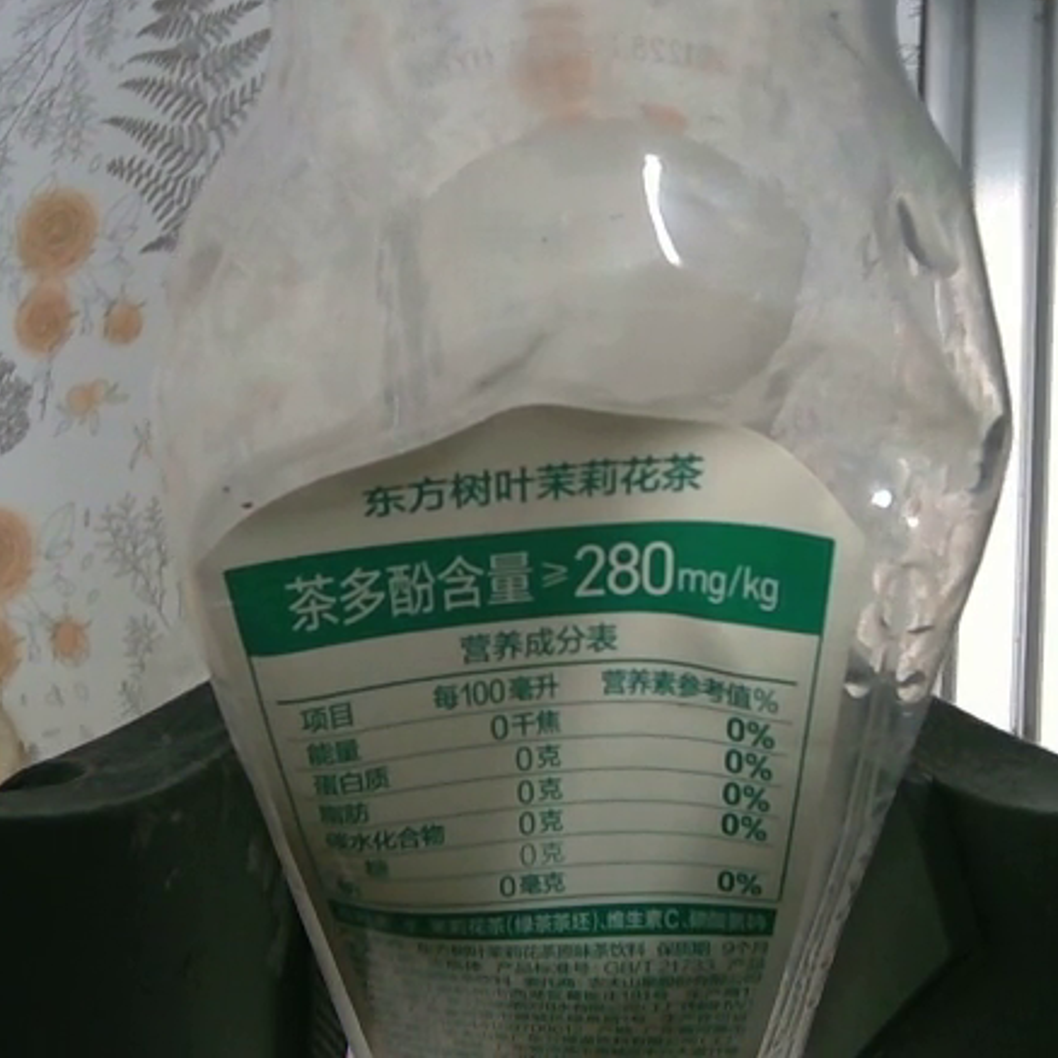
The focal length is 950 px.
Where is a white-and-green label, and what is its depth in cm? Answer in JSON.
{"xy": [537, 646], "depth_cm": 6.5}
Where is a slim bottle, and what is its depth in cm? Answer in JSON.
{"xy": [527, 597], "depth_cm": 6.3}
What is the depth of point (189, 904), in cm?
6.9
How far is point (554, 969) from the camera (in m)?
0.080
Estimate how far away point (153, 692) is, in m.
0.394
